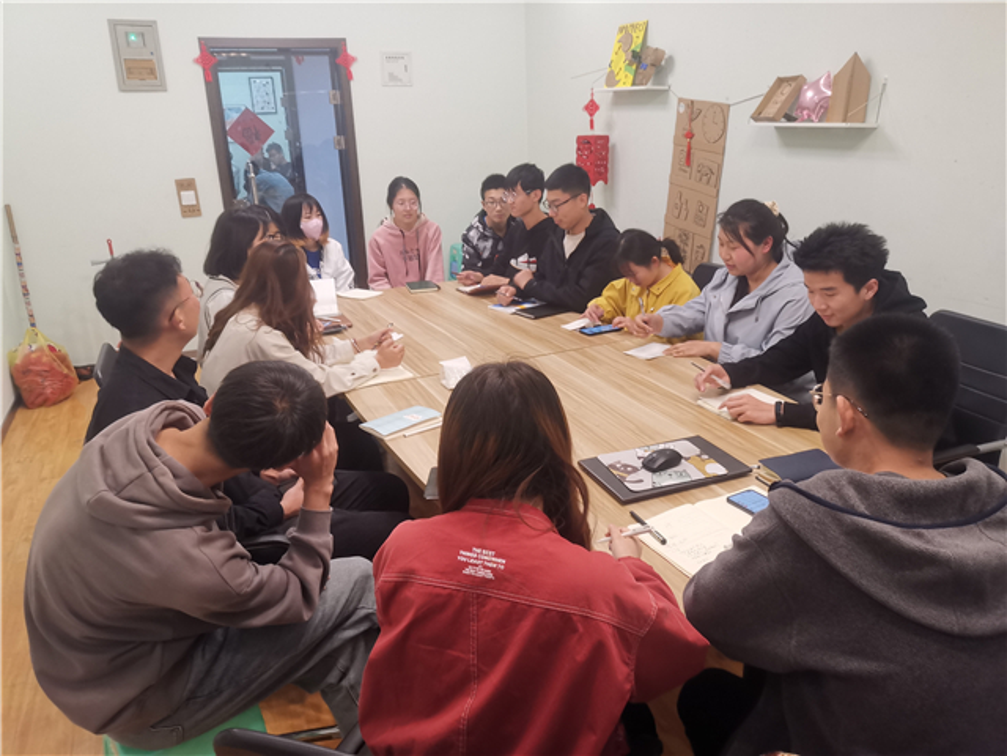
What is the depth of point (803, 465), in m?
1.88
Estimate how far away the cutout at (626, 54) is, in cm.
476.0
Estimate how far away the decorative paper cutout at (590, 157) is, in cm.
488.3
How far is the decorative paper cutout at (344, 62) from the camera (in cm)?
560.5
